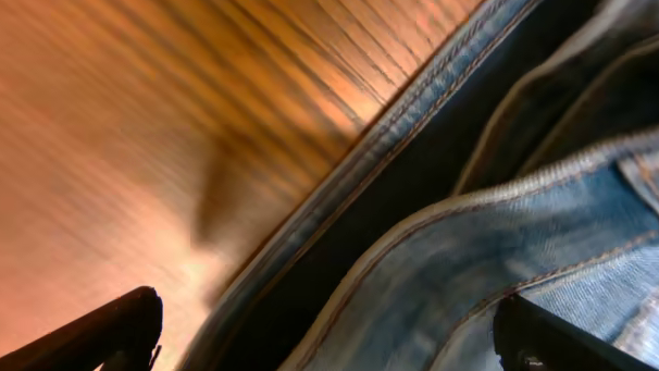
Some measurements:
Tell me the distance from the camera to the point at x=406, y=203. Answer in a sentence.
The depth at the point at x=406, y=203 is 11 centimeters.

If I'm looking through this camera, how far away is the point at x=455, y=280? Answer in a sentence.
In camera coordinates, the point at x=455, y=280 has a depth of 12 centimeters.

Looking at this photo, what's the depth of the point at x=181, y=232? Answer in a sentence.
The photo places the point at x=181, y=232 at a depth of 11 centimeters.

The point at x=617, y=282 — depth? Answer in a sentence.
The distance from the camera to the point at x=617, y=282 comes out to 12 centimeters.

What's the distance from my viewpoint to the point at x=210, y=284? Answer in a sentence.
The distance from the camera to the point at x=210, y=284 comes out to 12 centimeters.

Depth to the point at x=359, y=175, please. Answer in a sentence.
The estimated depth of the point at x=359, y=175 from the camera is 11 centimeters.

